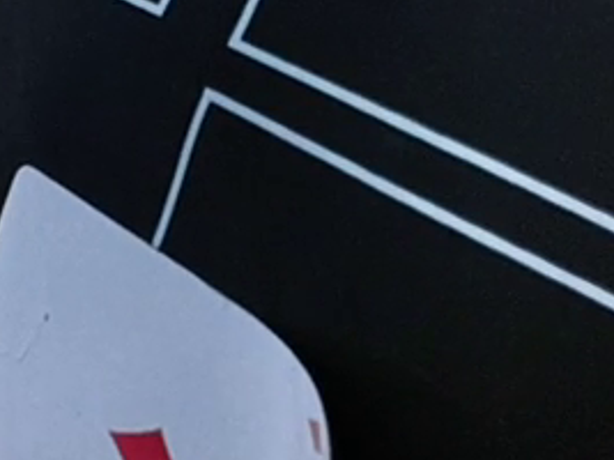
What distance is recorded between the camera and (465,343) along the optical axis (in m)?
0.091

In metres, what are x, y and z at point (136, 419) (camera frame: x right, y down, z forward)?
(-0.025, 0.029, 0.113)

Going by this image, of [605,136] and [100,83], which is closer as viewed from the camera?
[605,136]

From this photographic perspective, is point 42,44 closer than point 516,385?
No

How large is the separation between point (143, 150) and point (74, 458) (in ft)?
0.168

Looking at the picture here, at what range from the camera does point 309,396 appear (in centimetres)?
10.0

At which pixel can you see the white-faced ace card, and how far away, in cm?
(143, 442), 11.3 cm

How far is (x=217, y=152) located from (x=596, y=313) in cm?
5.4

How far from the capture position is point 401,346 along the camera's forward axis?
9.5 cm

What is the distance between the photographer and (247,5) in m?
0.103

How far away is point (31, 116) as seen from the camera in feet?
0.404

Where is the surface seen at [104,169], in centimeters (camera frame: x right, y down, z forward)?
(-3.1, -0.9, 11.6)

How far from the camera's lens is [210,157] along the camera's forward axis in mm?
107

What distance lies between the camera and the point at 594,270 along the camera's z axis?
84mm

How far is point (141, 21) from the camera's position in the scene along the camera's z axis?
0.112m

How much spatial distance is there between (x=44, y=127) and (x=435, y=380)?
73mm
